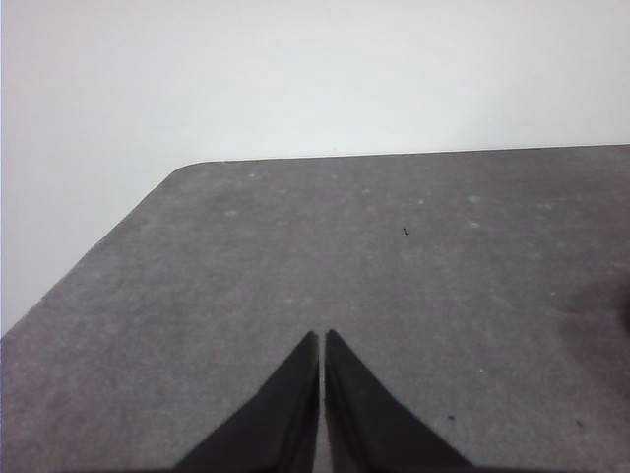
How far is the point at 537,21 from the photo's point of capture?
634 mm

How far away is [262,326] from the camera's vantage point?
0.357m

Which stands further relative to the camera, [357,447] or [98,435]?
[98,435]

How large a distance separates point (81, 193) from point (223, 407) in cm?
61.6

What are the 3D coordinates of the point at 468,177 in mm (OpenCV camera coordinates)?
(203, -83, 624)

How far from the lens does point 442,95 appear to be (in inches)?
26.88

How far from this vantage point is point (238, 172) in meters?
0.710

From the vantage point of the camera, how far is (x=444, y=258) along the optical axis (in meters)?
0.435

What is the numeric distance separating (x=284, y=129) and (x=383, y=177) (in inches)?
7.23

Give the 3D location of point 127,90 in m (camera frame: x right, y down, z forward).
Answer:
(-0.299, -0.226, 0.690)

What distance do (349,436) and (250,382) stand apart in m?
0.239

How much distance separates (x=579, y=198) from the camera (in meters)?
0.541

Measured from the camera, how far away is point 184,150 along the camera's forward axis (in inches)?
28.71

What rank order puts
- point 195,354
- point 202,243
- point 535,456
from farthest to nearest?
point 202,243 → point 195,354 → point 535,456

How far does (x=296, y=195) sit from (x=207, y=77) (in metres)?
0.244

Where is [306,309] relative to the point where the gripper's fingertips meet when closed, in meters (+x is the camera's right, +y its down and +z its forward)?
(-0.014, 0.031, 0.251)

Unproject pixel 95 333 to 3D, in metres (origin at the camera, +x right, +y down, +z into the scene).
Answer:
(-0.183, 0.078, 0.363)

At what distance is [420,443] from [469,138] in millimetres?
702

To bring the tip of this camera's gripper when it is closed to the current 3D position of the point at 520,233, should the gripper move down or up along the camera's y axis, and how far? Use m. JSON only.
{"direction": "up", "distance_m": 0.034}

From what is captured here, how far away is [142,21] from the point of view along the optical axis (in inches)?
25.54

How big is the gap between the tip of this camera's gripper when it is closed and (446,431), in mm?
176

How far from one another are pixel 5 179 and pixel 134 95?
0.278 m

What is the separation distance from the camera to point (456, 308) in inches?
14.30

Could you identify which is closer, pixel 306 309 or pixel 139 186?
pixel 306 309

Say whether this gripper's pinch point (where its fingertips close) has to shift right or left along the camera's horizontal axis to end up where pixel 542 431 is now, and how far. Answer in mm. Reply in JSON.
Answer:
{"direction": "right", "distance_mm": 125}

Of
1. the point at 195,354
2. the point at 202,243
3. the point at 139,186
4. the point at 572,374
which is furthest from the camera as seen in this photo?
the point at 139,186

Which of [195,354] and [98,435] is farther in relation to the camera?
[195,354]
